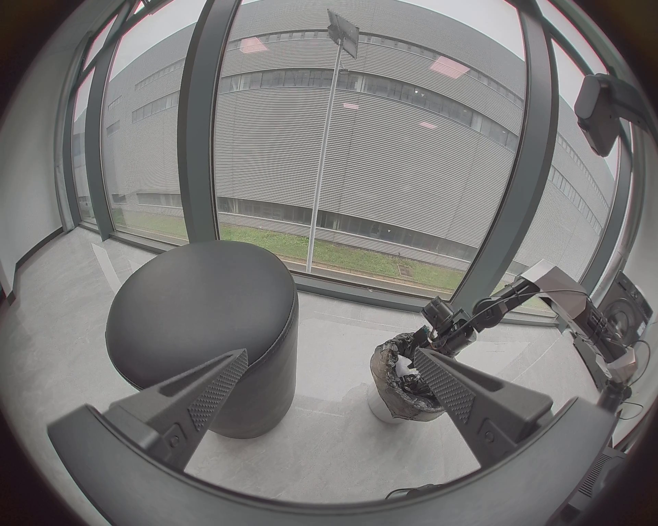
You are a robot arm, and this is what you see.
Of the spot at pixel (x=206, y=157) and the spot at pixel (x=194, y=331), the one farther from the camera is the spot at pixel (x=206, y=157).
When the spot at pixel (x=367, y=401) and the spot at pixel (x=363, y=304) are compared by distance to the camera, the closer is the spot at pixel (x=367, y=401).
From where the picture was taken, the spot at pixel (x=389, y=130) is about 22.6 in away.
